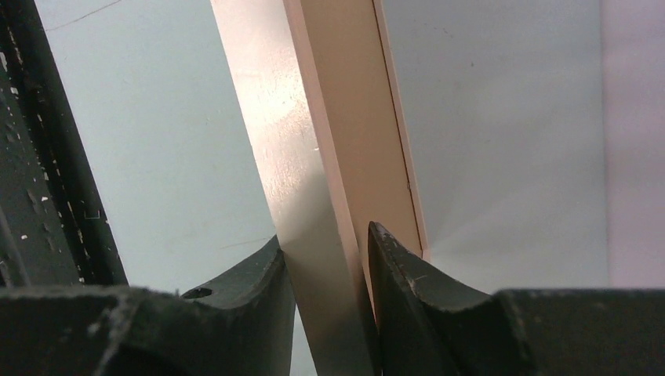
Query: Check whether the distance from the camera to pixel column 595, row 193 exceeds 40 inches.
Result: no
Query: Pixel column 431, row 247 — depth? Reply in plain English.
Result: Approximately 17.8 inches.
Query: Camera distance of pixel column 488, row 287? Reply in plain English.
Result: Close to 19.5 inches.
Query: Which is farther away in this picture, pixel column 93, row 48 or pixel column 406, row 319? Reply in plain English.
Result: Pixel column 93, row 48.
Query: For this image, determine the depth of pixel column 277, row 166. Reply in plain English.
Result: It's about 4.0 inches away.
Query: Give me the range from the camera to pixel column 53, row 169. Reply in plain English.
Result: Roughly 12.2 inches from the viewpoint.
